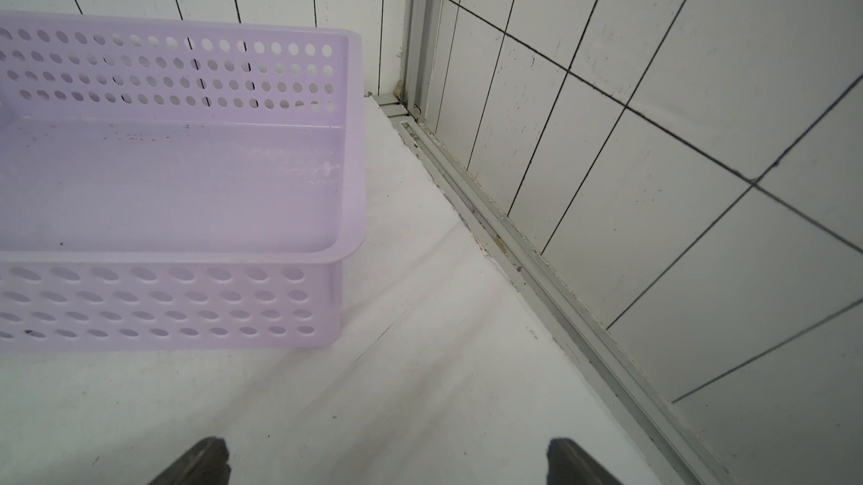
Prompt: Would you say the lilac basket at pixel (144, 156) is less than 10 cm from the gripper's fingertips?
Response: nope

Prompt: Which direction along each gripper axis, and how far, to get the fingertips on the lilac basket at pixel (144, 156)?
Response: 22.1 cm left, then 3.7 cm up, then 24.4 cm forward

